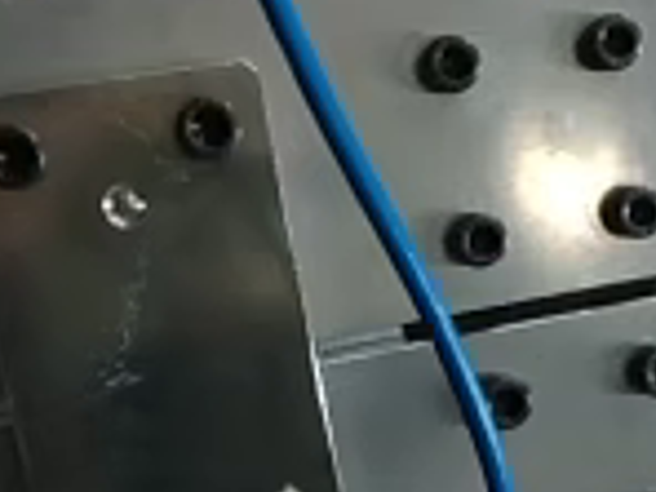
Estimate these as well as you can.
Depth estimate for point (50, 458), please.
0.227 m
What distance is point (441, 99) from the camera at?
0.236 m
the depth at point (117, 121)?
0.224 m
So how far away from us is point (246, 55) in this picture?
0.231 m
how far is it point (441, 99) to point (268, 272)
0.043 m
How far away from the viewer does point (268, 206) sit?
0.227 m
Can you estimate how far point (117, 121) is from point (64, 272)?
0.026 m
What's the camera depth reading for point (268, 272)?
0.228 m
